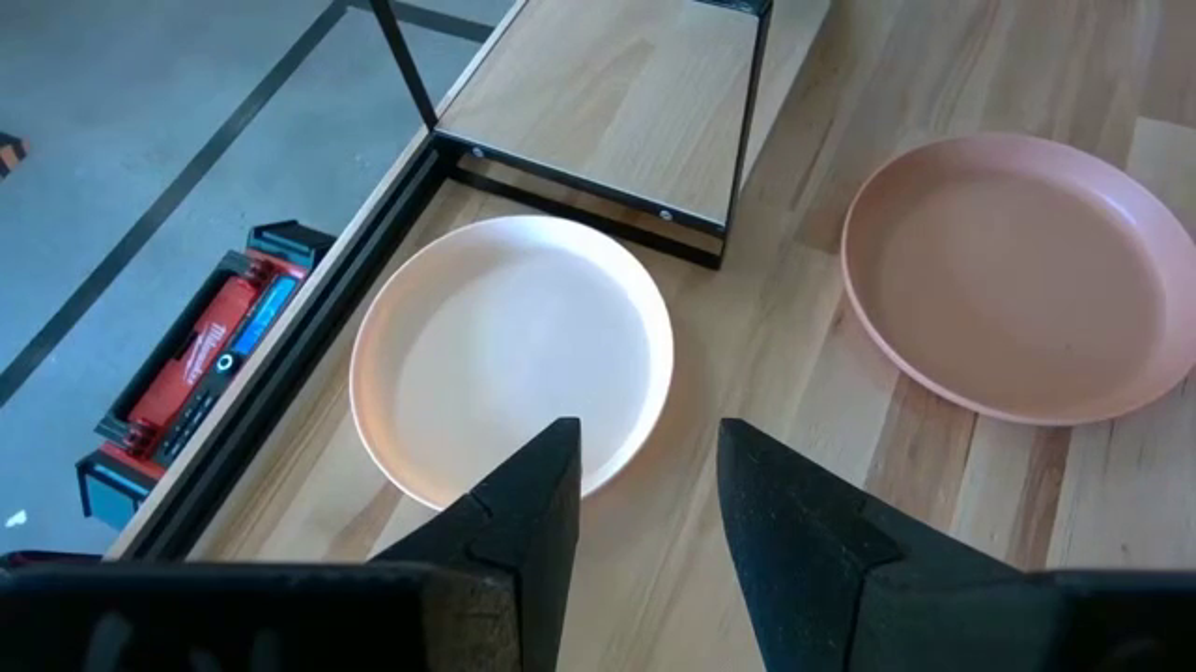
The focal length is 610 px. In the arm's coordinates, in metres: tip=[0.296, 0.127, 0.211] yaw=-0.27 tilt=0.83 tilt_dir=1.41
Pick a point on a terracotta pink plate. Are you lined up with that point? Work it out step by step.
Terracotta pink plate: at (1019, 258)
Going straight down, the gripper lands at: (679, 580)
Gap right in the image: about 0.215 m
Gap up in the image: about 0.176 m
Image right, in the arm's axes = (cos(yaw), sin(yaw)) = (cos(-0.27), sin(-0.27)) = (0.964, -0.267)
Image up, in the arm's axes = (-sin(yaw), cos(yaw)) = (0.267, 0.964)
Move = gap right * image right + gap up * image up = 0.215 * (0.964, -0.267) + 0.176 * (0.267, 0.964) = (0.254, 0.112) m
New position = tip + move = (0.296, 0.127) + (0.254, 0.112) = (0.550, 0.239) m
Length of the move = sqrt(0.254^2 + 0.112^2) = 0.278 m
Lined up (within 0.02 m)? 0.278 >= 0.02, so no
